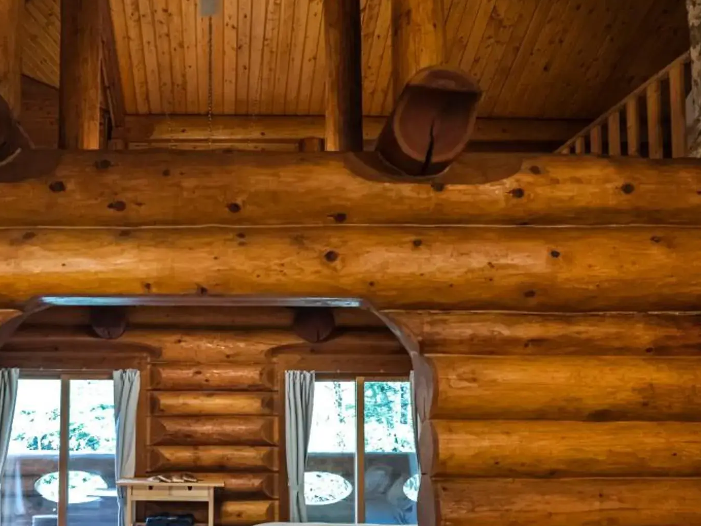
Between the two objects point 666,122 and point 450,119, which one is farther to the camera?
point 666,122

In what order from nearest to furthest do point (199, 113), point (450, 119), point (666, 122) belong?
point (450, 119) < point (666, 122) < point (199, 113)

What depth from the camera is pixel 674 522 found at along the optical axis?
12.0 feet

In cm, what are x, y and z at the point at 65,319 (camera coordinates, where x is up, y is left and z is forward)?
(-59, 302, 742)

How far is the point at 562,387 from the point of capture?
3689mm

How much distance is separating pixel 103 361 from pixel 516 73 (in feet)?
17.5

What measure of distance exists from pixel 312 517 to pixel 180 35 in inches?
218

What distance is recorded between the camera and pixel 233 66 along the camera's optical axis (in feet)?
25.9

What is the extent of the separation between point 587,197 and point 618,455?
1239 millimetres

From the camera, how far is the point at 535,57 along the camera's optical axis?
27.3 feet

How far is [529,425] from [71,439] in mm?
6622

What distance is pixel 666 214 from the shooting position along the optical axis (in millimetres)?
3972

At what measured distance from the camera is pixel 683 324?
3.91 metres

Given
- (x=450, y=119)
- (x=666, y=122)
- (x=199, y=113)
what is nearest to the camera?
(x=450, y=119)

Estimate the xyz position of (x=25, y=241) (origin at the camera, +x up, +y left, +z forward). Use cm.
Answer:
(11, 157, 338)

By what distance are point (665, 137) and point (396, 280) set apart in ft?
13.4

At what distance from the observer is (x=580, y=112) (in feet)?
30.0

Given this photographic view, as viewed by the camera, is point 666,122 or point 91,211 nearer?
point 91,211

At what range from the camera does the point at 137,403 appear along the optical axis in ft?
25.7

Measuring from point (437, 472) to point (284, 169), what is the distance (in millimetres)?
1624

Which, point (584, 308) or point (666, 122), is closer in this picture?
point (584, 308)

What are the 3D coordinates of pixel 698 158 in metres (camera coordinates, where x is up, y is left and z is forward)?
(0.49, -1.70, 4.21)

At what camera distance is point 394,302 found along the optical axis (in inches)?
145
